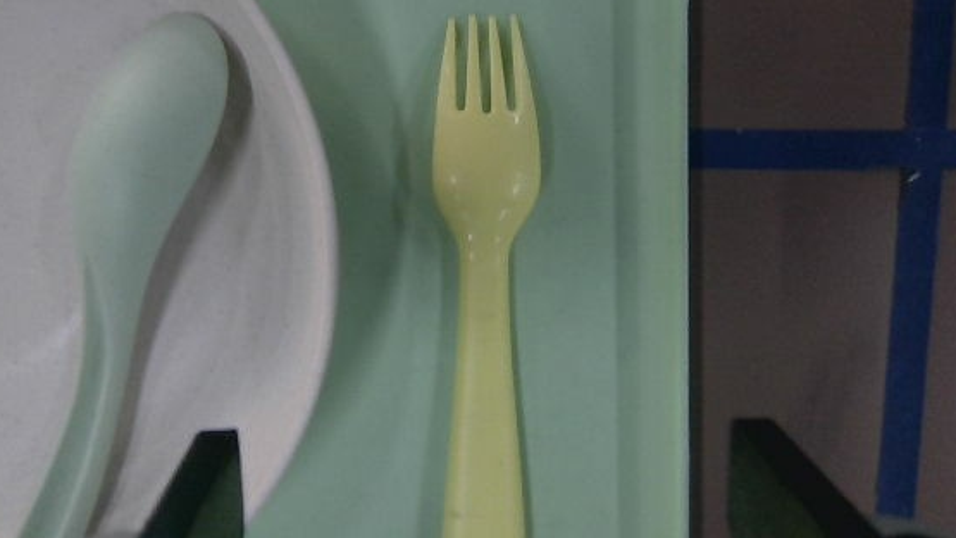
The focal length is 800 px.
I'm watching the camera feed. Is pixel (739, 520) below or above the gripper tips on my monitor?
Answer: Below.
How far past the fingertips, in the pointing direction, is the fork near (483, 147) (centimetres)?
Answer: Roughly 4.2 centimetres.
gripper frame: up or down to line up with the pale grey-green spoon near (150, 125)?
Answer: Up.
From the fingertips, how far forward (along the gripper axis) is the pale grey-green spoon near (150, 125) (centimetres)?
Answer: Roughly 4.0 centimetres.
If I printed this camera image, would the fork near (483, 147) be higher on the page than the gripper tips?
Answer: Yes.
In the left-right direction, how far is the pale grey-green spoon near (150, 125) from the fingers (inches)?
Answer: 3.1 inches to the left.
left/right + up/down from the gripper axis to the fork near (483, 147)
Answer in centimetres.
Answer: 0.3 centimetres to the right, 5.5 centimetres up.
